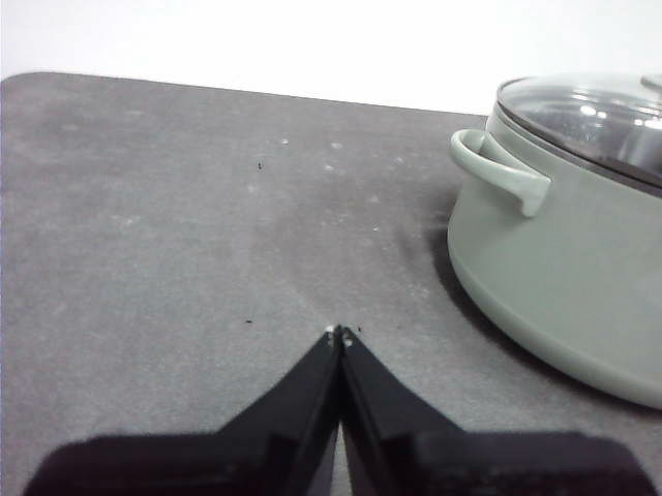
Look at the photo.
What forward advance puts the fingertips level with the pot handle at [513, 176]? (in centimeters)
13 centimeters.
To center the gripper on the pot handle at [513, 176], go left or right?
Right.
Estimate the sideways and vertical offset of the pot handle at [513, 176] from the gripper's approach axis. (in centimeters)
9 centimeters right; 2 centimeters up.
